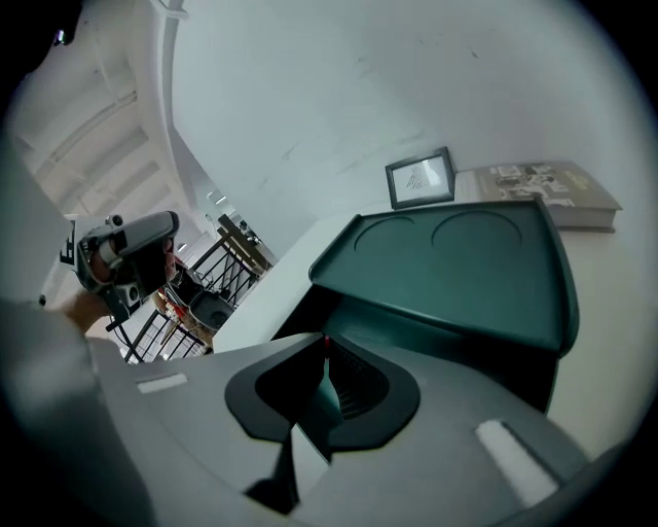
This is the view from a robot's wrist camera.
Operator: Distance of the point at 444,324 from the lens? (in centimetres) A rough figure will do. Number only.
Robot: 8
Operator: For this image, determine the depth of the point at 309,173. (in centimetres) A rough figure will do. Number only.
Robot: 50
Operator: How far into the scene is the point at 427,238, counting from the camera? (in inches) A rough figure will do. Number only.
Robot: 6
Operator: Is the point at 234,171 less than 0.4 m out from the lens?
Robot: no
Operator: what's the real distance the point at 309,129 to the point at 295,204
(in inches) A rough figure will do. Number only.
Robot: 14
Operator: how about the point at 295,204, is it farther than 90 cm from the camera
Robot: no
